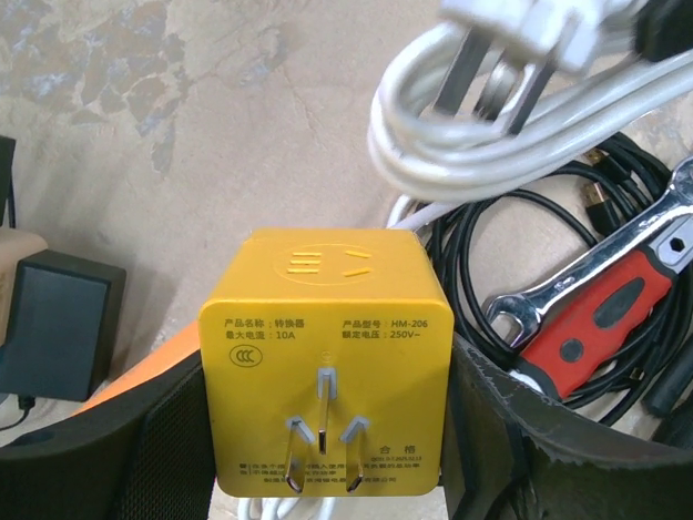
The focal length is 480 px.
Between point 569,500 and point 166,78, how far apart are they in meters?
0.321

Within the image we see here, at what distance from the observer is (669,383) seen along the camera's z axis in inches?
10.63

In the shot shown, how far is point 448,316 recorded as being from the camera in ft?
0.358

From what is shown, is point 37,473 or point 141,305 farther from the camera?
point 141,305

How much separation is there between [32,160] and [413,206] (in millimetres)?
239

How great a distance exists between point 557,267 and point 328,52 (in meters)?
0.200

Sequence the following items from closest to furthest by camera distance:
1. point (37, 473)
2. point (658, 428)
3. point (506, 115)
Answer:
point (37, 473) < point (506, 115) < point (658, 428)

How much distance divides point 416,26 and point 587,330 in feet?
0.717

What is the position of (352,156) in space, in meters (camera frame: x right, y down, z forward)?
(0.004, -0.065, 0.301)

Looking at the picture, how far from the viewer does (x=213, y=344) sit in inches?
4.38

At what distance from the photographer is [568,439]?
73mm

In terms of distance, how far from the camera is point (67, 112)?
12.07 inches

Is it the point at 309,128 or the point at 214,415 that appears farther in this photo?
the point at 309,128

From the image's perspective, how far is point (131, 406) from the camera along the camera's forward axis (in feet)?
0.302

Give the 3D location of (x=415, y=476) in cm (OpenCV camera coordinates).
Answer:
(1.8, 5.7, 12.5)

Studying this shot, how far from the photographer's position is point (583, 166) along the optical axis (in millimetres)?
286

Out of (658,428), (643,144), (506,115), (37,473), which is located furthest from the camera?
(643,144)

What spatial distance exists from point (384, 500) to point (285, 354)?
0.207m

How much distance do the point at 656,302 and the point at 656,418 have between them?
0.072 m

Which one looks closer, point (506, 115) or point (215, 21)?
point (506, 115)

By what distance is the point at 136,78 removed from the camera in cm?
30.9

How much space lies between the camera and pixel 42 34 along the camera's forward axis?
313mm

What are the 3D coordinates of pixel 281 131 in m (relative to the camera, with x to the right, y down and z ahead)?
(-0.041, -0.081, 0.303)
